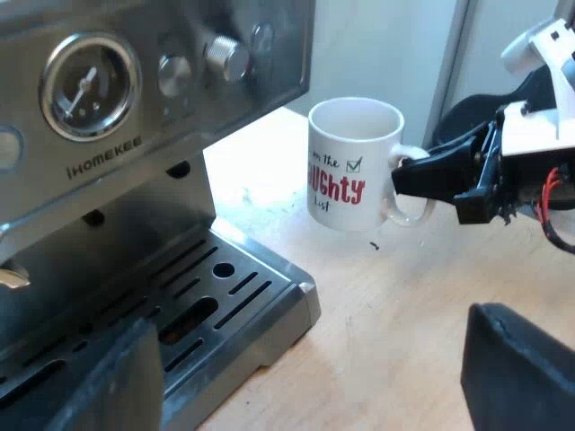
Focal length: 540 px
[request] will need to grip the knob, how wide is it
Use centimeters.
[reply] 2.2 cm
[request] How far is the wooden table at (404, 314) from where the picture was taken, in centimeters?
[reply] 51.0 cm
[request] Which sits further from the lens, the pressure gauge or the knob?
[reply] The knob
